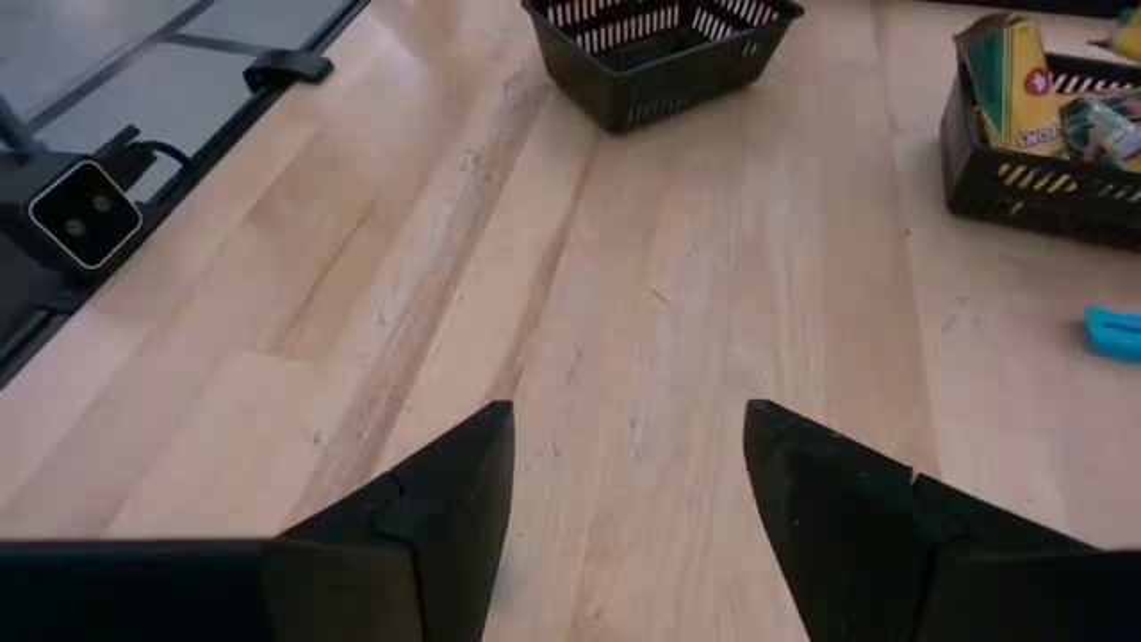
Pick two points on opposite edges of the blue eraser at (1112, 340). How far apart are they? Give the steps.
True size ≈ 2.2 cm
Edge pixels: (1110, 356), (1117, 312)
Apparent size = √((1117 − 1110)² + (356 − 312)²) = 45 px
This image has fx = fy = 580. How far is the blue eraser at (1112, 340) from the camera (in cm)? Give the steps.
Distance = focal length × true size ÷ apparent size = 580 × 2.2 ÷ 45 = 28.4 cm
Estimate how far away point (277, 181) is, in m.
0.354
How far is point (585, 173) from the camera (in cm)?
35.9
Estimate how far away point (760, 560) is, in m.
0.223
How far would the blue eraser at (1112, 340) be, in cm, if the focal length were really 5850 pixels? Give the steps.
Distance = focal length × true size ÷ apparent size = 5850 × 2.2 ÷ 45 = 286.0 cm
